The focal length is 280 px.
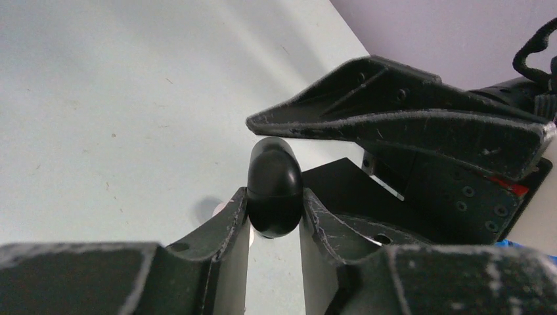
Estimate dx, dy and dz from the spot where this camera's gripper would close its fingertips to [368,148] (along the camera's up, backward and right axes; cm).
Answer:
(2.5, -3.7, 6.0)

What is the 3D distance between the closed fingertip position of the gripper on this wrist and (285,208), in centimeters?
3.3

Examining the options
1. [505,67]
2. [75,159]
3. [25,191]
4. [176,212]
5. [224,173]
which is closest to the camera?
[25,191]

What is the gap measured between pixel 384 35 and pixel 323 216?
742 mm

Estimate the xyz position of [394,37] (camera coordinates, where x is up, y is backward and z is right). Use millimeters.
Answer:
(305, -708, 287)

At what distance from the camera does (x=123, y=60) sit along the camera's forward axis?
1.145 ft

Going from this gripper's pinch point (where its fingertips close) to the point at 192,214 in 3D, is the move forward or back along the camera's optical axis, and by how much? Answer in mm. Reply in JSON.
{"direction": "forward", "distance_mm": 201}

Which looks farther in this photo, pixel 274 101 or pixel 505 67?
pixel 505 67

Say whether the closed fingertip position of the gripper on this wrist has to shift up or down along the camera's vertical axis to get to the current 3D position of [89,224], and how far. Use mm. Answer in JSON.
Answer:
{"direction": "down", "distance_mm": 50}

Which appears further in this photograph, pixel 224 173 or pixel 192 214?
pixel 224 173

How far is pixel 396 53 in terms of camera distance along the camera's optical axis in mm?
733

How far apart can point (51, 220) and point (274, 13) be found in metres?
0.480

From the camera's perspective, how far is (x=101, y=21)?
346mm

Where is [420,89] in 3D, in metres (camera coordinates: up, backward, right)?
(0.033, -0.137, 0.068)

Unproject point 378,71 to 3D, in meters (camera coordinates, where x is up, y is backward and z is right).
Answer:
(0.048, -0.156, 0.054)

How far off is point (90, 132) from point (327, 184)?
0.274 metres

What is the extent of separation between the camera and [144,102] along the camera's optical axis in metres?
0.351

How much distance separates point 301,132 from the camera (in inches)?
5.50

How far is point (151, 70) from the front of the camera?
0.368 metres

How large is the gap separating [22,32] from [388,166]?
386 mm

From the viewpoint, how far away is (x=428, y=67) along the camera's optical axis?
0.721 meters

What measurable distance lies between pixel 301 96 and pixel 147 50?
30.1cm

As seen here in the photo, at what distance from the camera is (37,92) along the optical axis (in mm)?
290

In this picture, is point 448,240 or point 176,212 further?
point 176,212

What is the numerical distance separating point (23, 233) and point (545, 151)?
37.5 centimetres

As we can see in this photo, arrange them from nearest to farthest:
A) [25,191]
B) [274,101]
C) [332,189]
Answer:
[332,189] → [25,191] → [274,101]

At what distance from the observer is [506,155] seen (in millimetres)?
106
